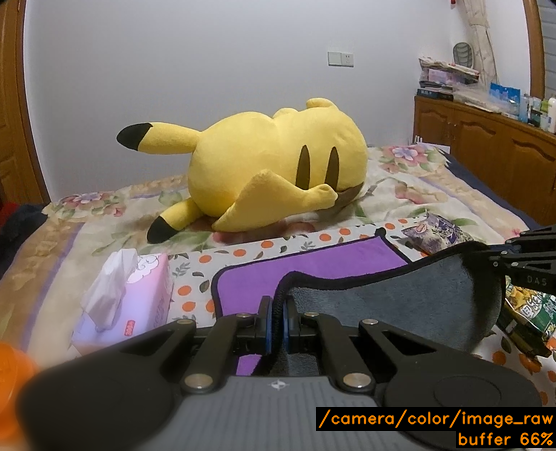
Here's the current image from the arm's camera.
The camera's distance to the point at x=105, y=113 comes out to 47.5 in.
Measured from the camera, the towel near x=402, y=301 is 7.6 in away.
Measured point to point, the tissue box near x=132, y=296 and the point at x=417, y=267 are 11.4 in apart.
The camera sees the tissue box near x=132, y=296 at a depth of 10.2 in.
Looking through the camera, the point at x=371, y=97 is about 60.2 in away.
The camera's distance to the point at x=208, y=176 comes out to 18.5 in.
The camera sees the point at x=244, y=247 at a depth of 17.5 in.
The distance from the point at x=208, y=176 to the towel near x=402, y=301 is 15.2 in.
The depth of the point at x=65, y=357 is 8.9 in.
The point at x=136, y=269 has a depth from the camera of 11.9 in.
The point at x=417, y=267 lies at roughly 8.1 in from the camera.
